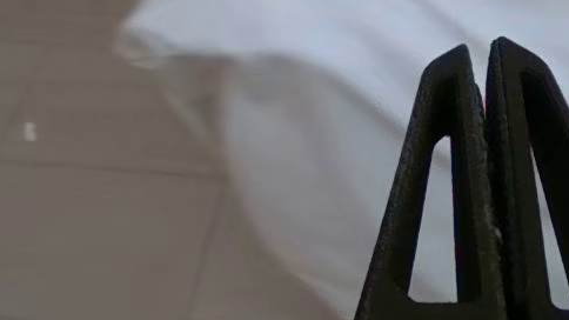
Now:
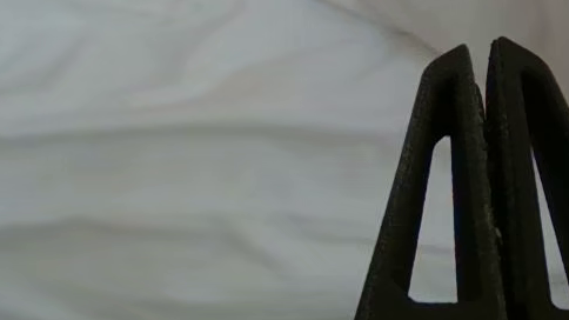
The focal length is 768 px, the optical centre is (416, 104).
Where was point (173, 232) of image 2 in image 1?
out of view
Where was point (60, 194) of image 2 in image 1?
out of view
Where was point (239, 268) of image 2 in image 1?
out of view
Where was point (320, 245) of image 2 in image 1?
out of view
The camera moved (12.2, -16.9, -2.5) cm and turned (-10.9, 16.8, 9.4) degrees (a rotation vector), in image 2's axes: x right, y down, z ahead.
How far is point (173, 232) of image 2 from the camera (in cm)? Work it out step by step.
In image 1: out of view, so can't triangulate
Depth ≈ 34.5 cm
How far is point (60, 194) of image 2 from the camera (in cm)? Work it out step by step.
In image 1: out of view, so can't triangulate
Depth ≈ 33.5 cm
